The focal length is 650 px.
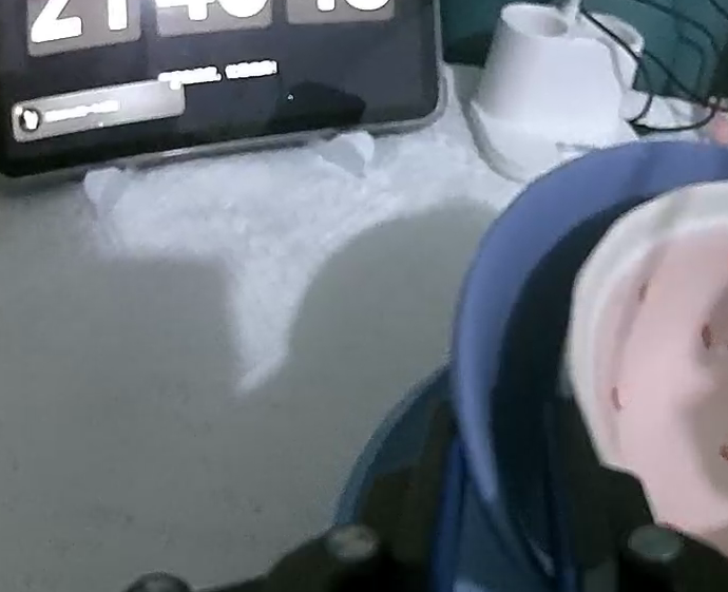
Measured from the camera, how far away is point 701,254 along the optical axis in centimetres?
16.0

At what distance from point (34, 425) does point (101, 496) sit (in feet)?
0.135

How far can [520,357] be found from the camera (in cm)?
13.6

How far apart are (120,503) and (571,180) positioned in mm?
173

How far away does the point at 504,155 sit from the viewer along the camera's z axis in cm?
34.4

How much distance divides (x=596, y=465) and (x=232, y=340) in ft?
0.593

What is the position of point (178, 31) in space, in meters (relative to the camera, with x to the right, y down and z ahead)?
(-0.097, -0.127, 0.294)

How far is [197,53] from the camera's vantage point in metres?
0.301

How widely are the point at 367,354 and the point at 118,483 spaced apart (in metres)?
0.107

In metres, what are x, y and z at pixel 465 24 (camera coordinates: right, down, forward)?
(0.062, -0.180, 0.400)

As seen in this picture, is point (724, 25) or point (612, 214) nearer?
point (612, 214)

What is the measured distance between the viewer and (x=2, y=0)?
25.8 centimetres

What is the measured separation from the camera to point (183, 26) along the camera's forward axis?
294mm

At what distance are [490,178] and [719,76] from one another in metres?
0.229

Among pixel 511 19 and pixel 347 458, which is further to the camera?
pixel 511 19

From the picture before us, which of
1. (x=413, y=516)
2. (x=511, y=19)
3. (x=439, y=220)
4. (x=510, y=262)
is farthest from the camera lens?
(x=511, y=19)

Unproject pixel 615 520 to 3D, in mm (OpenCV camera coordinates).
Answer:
(34, 32, 82)

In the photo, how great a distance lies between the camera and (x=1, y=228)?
0.931ft

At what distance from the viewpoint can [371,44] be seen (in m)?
0.328

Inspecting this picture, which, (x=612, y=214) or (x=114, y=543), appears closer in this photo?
(x=612, y=214)

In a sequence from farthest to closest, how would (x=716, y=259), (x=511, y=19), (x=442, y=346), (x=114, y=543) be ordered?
(x=511, y=19) → (x=442, y=346) → (x=114, y=543) → (x=716, y=259)

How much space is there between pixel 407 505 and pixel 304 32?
281 mm

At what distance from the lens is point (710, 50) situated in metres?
0.396
